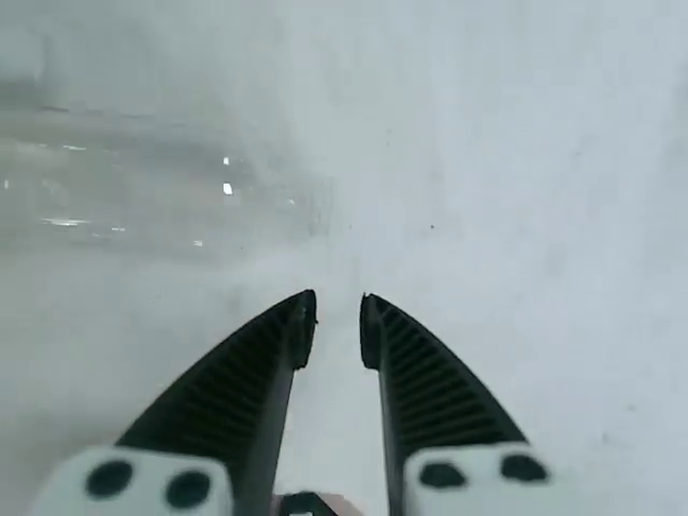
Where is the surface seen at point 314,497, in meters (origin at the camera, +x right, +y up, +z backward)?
(-0.017, -0.107, -0.217)

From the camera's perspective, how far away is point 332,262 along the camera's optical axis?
175 mm

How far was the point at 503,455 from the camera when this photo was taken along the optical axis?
0.258 feet

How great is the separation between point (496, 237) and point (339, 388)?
85 mm

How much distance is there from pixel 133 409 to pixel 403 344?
138 mm

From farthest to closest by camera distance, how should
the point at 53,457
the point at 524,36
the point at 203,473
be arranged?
the point at 53,457 → the point at 524,36 → the point at 203,473

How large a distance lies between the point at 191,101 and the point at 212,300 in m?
0.07

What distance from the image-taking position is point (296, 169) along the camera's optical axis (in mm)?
163

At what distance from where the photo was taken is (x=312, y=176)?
0.16 meters

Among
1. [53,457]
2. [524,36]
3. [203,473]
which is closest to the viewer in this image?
[203,473]

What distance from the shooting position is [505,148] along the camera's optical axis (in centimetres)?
16.0

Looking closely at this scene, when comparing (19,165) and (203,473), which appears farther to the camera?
(19,165)

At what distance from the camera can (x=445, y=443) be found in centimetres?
8.5

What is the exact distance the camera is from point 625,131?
0.16 metres

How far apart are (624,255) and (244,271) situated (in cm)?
13.6

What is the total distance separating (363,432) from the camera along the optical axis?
7.96 inches

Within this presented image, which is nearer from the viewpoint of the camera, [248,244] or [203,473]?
[203,473]

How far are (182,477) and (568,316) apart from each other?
0.497ft

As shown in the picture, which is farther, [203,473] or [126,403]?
[126,403]

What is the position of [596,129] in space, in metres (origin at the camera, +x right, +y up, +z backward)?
(0.079, 0.042, -0.157)

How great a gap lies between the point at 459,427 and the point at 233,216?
111 millimetres

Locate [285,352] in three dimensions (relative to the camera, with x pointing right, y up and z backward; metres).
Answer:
(-0.016, -0.023, -0.117)

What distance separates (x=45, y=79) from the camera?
155mm
